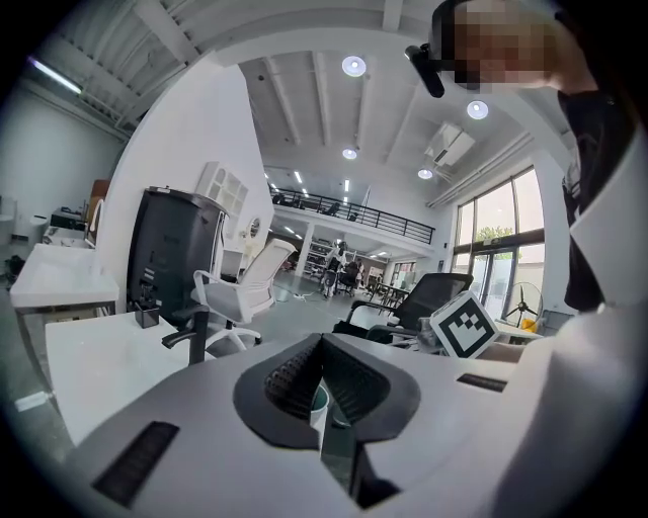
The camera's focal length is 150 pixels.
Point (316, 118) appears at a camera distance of 4.564 metres.
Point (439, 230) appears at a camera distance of 5.185 metres.
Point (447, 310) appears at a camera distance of 0.137 metres.
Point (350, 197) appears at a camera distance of 6.430 metres.
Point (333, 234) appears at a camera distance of 6.349 metres.
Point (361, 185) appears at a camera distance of 6.159 metres.
